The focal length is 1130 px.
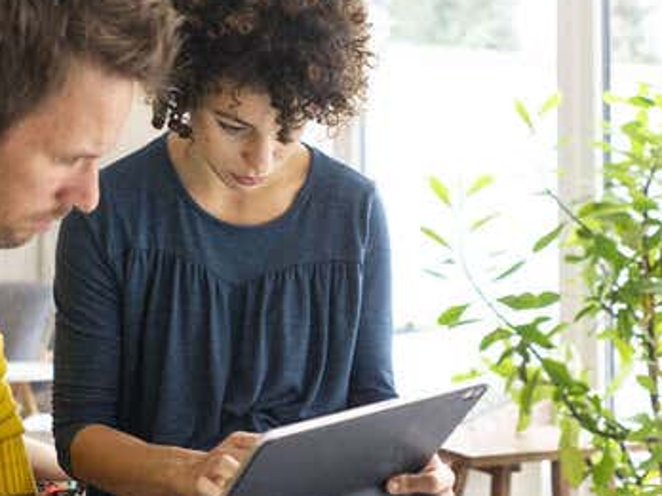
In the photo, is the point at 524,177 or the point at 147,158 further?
the point at 524,177

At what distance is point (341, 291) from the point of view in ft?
5.18

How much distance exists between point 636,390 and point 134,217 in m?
1.94

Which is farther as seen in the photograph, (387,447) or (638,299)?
(638,299)

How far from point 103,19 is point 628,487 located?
127 centimetres

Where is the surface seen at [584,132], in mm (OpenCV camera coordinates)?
(672, -309, 3048)

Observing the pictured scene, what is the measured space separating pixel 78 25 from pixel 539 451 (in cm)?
188

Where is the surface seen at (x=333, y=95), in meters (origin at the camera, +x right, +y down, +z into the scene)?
(0.00, -0.21, 1.53)

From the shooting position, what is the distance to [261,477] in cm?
102

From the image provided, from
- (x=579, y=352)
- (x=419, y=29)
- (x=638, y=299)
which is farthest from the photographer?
(x=419, y=29)

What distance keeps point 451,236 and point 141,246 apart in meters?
1.98

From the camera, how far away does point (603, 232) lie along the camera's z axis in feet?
6.38

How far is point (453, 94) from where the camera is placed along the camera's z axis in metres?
3.66

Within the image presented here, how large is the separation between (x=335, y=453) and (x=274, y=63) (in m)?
0.59

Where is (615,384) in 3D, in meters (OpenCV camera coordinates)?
(0.47, 0.23, 1.91)

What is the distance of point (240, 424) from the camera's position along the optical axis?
1.54m

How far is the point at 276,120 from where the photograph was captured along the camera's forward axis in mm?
1499

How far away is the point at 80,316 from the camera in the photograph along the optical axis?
4.85ft

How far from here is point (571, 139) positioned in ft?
9.86

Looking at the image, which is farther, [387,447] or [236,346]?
[236,346]

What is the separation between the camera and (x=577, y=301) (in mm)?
3093

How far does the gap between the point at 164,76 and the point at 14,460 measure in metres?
0.50

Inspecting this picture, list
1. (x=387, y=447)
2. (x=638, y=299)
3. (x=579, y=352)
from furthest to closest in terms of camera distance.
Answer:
(x=579, y=352), (x=638, y=299), (x=387, y=447)
